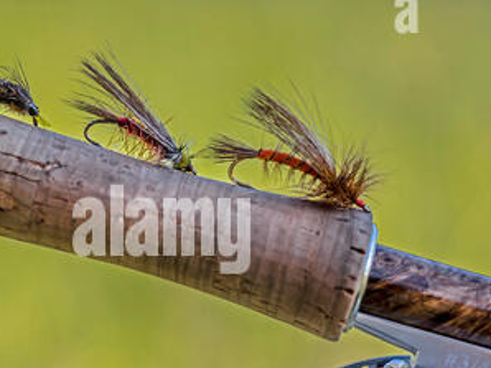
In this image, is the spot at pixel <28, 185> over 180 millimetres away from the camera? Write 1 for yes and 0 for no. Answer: 1
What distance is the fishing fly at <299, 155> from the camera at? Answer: 257 millimetres
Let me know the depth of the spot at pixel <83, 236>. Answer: 248 millimetres
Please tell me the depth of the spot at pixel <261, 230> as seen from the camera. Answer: 248 millimetres
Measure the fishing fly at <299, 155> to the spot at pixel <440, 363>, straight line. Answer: 51 millimetres
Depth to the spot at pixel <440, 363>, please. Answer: 245 millimetres
